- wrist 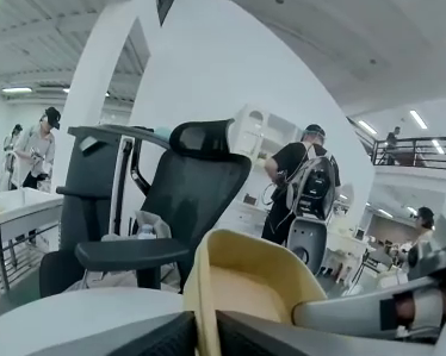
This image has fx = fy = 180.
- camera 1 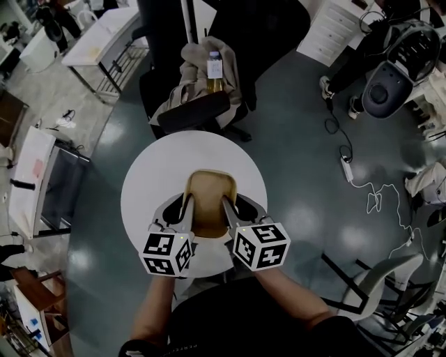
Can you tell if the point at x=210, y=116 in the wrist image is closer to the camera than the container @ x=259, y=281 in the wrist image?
No
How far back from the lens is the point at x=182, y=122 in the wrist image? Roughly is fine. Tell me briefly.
7 feet, roughly.
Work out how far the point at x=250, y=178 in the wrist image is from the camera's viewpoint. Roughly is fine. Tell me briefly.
Roughly 7 feet from the viewpoint.
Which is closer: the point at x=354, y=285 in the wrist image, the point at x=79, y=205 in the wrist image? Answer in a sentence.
It's the point at x=79, y=205 in the wrist image.
